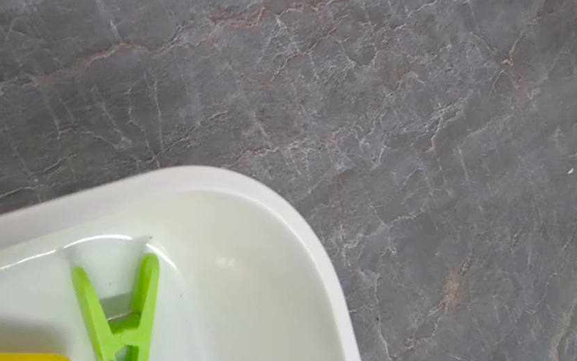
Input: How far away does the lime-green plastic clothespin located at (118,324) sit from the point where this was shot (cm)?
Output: 14.8 cm
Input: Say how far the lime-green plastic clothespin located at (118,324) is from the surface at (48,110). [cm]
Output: 7.2 cm
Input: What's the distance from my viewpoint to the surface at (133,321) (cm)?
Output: 15.0 cm
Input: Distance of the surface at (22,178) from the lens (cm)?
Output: 13.4 cm
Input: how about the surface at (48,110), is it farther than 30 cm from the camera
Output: no
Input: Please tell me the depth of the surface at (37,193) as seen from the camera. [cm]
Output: 13.8 cm
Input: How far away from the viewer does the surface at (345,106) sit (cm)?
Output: 24.1 cm
